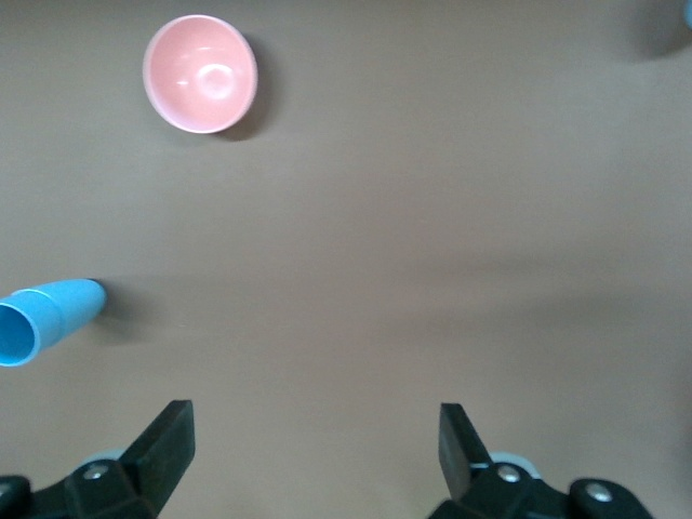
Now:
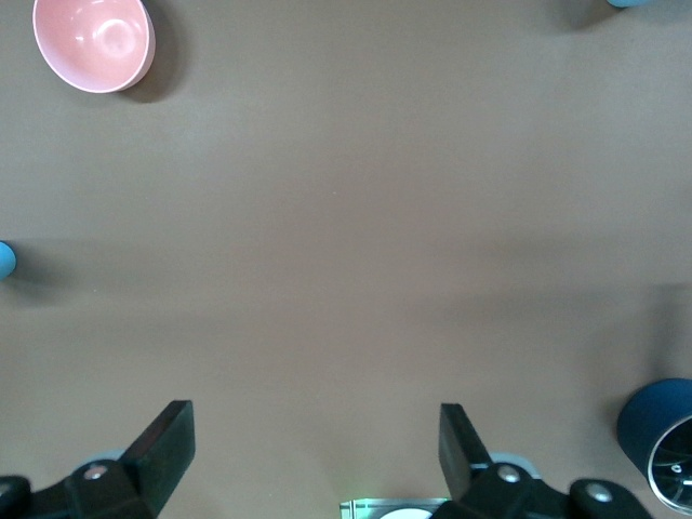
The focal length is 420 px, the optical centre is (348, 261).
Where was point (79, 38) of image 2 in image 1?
[181, 82]
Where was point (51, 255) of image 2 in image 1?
[140, 292]
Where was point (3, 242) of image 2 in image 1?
[95, 281]
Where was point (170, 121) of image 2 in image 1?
[262, 157]
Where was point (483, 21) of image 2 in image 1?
[570, 52]
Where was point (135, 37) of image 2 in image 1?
[237, 81]
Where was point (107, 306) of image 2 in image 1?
[194, 340]
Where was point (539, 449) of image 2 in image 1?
[631, 474]
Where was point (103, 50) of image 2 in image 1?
[203, 93]
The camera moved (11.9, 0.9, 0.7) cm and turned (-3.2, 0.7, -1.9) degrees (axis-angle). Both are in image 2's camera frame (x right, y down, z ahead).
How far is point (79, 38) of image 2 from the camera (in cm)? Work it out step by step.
Same point in image 1: (181, 82)
Lens distortion: small
Corrected for the turn = (181, 82) rotated by (3.2, -0.7, 1.9) degrees = (177, 47)
Parallax in x = 177 - 79 = 98 px
Pixels from centre = 177 - 348 = -171 px
Depth = (focal length * move right - pixels from centre * move ahead) / parallax = (420 * 11.9 - (-171) * 0.7) / 98 = (4998 - (-119.7)) / 98 = 5117.7 / 98 = 52.2 cm
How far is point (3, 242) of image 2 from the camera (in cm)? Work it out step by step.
Same point in image 1: (95, 281)
Lens distortion: small
Corrected for the turn = (95, 281) rotated by (3.2, -0.7, 1.9) degrees = (88, 249)
Parallax in x = 88 - 3 = 85 px
Pixels from centre = 88 - 348 = -260 px
Depth = (focal length * move right - pixels from centre * move ahead) / parallax = (420 * 11.9 - (-260) * 0.7) / 85 = (4998 - (-182)) / 85 = 5180 / 85 = 60.9 cm
